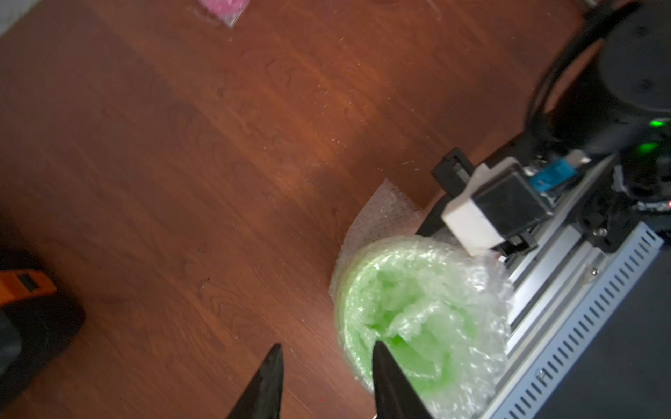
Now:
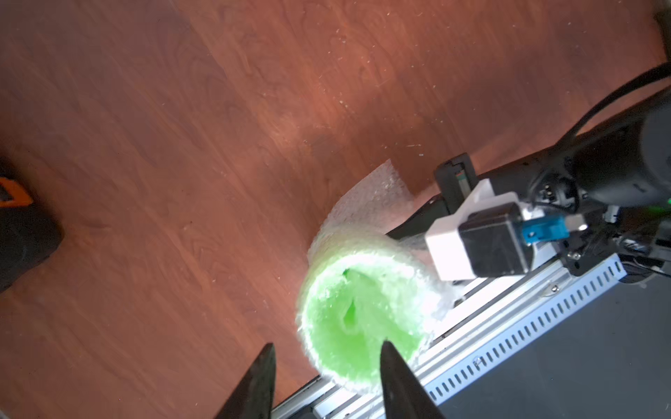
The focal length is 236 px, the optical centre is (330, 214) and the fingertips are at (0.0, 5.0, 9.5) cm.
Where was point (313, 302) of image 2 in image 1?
[352, 316]
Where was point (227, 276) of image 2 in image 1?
[249, 329]
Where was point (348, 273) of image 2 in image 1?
[382, 276]
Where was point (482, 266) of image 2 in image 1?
[506, 224]
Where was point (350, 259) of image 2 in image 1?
[380, 259]
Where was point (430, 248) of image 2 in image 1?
[451, 226]
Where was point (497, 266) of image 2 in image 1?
[520, 219]
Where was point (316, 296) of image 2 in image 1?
[355, 309]
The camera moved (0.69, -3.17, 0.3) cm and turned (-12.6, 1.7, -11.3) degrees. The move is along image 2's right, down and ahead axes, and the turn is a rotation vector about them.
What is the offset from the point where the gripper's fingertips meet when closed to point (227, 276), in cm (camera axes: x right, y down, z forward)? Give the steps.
Match in image 1: (249, 329)
Lens distortion: small, but non-square pixels can throw off triangulation
Depth by eye ≈ 31.9 cm
Right of the camera ≈ -14.0 cm
Down from the camera ≈ 7.8 cm
Offset = (right, down, depth) − fingertips = (-14.0, 7.8, 31.9) − (0.0, 5.0, 9.5) = (-14.0, 2.8, 22.4) cm
Between the fingers? no
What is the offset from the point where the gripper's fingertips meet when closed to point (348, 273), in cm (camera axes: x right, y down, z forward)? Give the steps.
Match in image 1: (382, 276)
Lens distortion: small
Corrected for the turn = (382, 276) rotated by (12.6, -1.7, 11.3) degrees = (365, 231)
Shift in y = 231 − 273 = -42 px
Pixels from centre = 231 − 214 = 17 px
Depth = (focal length × move down − pixels from centre × move ahead) / shift = (236 × (-3.17) − 17 × 0.3) / (-42) = (-748.12 − 5.1) / (-42) = -753.22 / (-42) = 17.9 cm
Right of the camera ≈ 1.4 cm
Down from the camera ≈ 4.2 cm
Offset = (right, down, depth) − fingertips = (1.4, 4.2, 17.9) − (0.0, 5.0, 9.5) = (1.4, -0.8, 8.4) cm
Between the fingers? no
